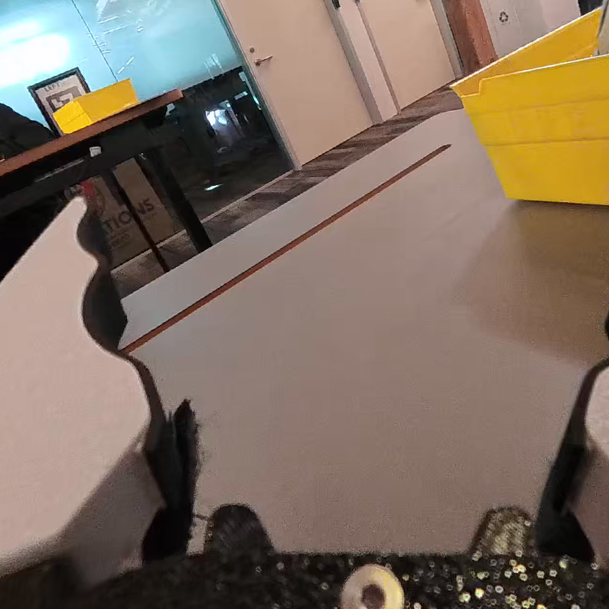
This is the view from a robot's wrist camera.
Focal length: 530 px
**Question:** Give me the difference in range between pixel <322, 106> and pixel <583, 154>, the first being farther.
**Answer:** Roughly 160.1 inches

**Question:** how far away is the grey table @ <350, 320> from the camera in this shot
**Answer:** Roughly 14.2 inches

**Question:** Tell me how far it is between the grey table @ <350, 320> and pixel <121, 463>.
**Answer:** Roughly 11.6 inches

